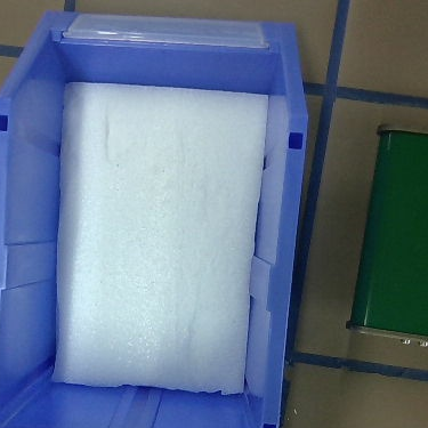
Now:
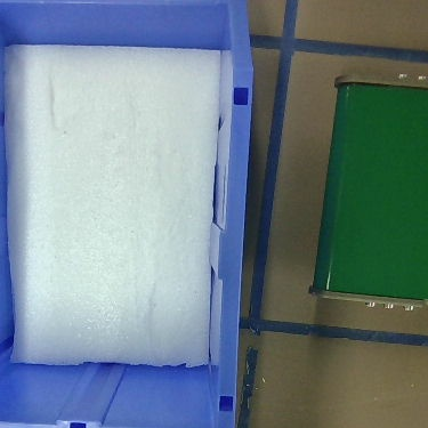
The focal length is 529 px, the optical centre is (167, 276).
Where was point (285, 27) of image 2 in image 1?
[329, 76]
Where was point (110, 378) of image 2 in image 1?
[148, 401]
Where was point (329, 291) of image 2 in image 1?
[366, 327]
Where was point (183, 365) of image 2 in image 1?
[218, 392]
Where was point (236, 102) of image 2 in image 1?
[291, 146]
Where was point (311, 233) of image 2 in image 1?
[346, 270]
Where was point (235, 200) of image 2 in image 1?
[285, 236]
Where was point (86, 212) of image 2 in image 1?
[133, 241]
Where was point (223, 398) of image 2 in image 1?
[266, 426]
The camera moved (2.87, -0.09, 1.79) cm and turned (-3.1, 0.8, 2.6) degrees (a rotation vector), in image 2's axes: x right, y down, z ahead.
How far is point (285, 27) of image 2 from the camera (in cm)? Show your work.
Match in image 1: (329, 76)
Lens distortion: small
With the camera's turn undone = (329, 76) rotated by (3.1, -0.8, -2.6) degrees = (314, 36)
Disparity in x = 314 - 285 = 29 px
Pixels from centre = 314 - 167 = 147 px
Depth = (focal length * move right - pixels from centre * move ahead) / disparity = (529 * 2.87 - 147 * 1.79) / 29 = (1518.23 - 263.13) / 29 = 1255.1 / 29 = 43.3 cm
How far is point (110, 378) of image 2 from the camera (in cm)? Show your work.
Match in image 1: (148, 401)
Lens distortion: small
With the camera's turn undone = (148, 401) rotated by (3.1, -0.8, -2.6) degrees = (146, 372)
Disparity in x = 146 - 110 = 36 px
Pixels from centre = 146 - 167 = -21 px
Depth = (focal length * move right - pixels from centre * move ahead) / disparity = (529 * 2.87 - (-21) * 1.79) / 36 = (1518.23 - (-37.59)) / 36 = 1555.82 / 36 = 43.2 cm
